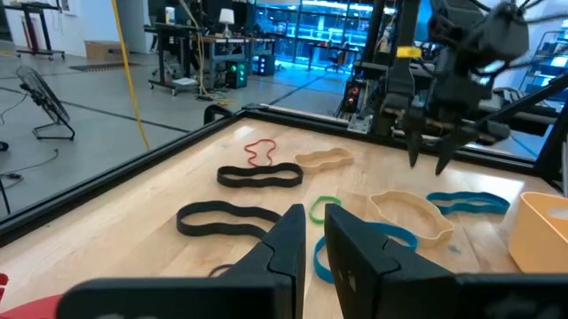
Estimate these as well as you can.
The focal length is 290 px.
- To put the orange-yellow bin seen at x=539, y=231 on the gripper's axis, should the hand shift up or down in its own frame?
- Down.
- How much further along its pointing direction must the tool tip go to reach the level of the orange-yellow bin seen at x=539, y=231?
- 175 mm.
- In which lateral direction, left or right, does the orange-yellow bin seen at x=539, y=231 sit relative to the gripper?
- Right.
